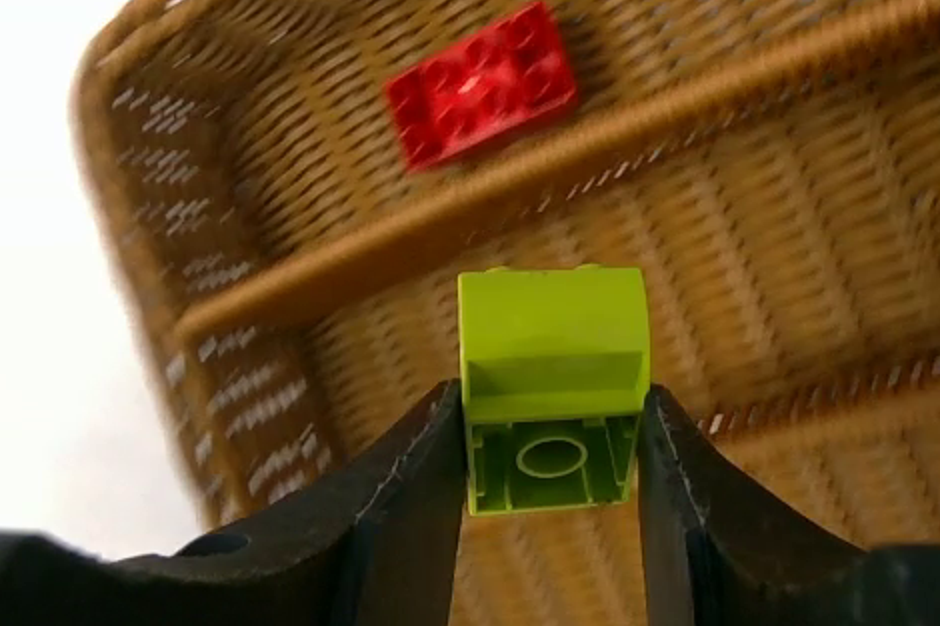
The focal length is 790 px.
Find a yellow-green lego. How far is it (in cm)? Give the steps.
Position in the image: (555, 341)
Edge pixels: (463, 393), (649, 385)
Size in the image = √((649 − 463)² + (393 − 385)²) = 186 px
Real size ≈ 3.2 cm
Depth = focal length × real size ÷ size in the image = 790 × 3.2 ÷ 186 = 13.6 cm
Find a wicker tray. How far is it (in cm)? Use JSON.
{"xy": [889, 131], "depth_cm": 21.5}
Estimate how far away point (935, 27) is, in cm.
17.4
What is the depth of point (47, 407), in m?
0.396
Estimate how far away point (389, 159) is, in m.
0.283
